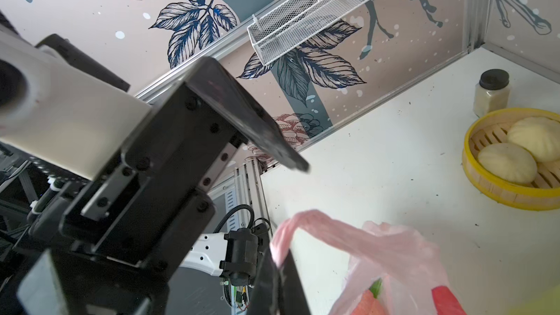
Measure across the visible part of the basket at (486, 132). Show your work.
Physical span ≈ 16.9 cm
Edges: (518, 208), (542, 110)
Span in the image = √((542 - 518)² + (208 - 110)²) = 101 px
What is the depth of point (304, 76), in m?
0.65
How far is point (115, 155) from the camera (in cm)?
12.4
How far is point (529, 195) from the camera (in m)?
0.37
